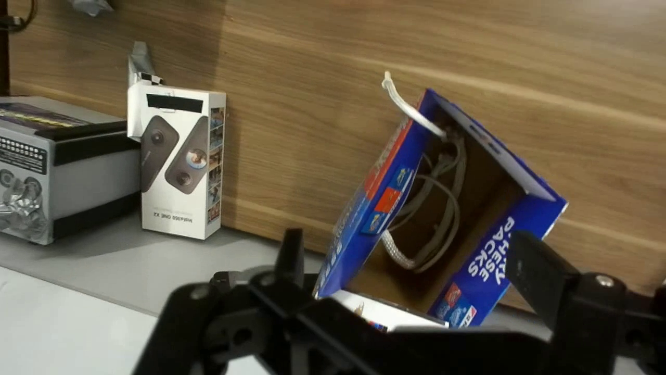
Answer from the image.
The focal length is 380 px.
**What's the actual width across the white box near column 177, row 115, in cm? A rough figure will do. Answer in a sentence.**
To fit around the white box near column 177, row 115, the fingers should spread 13 centimetres.

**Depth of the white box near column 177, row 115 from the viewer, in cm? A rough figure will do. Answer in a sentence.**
In this image, the depth of the white box near column 177, row 115 is roughly 58 centimetres.

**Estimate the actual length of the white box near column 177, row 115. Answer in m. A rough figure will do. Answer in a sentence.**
The true length of the white box near column 177, row 115, not its pixel size, is 0.24 metres.

